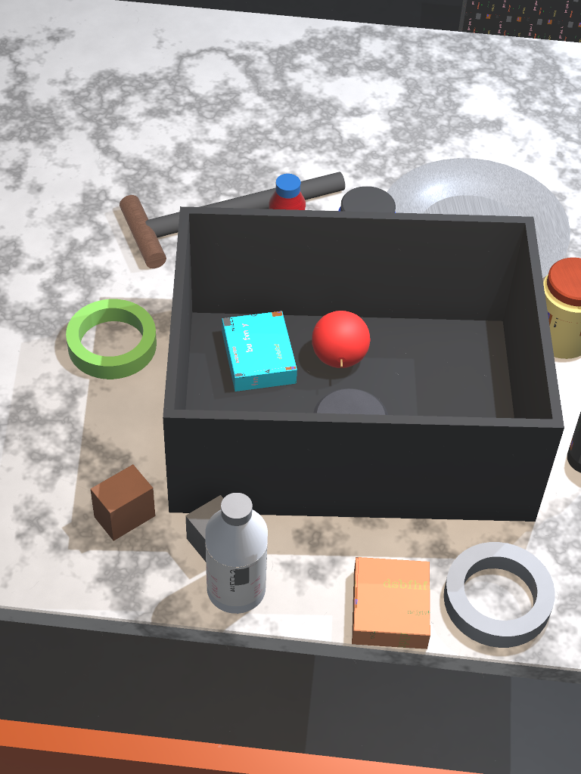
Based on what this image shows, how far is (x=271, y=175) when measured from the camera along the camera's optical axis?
1.847m

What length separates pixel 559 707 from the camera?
226.4cm

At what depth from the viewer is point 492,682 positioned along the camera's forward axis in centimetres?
228.8

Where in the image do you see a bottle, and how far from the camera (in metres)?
[236, 555], 1.347 metres

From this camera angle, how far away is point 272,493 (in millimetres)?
1477

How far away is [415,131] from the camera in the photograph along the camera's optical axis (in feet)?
6.272

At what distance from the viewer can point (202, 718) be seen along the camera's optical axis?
2231mm

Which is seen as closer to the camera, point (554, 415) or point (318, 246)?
point (554, 415)

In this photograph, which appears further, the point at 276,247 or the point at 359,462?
the point at 276,247

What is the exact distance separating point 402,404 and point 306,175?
401 mm

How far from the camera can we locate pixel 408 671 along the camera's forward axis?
90.35 inches

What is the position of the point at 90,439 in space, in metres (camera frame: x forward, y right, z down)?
(1.565, -0.226, 0.059)

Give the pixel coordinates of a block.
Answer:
(122, 502)

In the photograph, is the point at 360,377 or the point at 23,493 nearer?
the point at 23,493

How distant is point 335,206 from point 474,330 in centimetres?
26.9

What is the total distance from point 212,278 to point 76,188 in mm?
294

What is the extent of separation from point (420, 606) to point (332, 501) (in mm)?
154

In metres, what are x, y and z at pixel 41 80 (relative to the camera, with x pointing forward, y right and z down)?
(1.954, -0.350, -0.432)

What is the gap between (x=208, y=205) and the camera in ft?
5.810
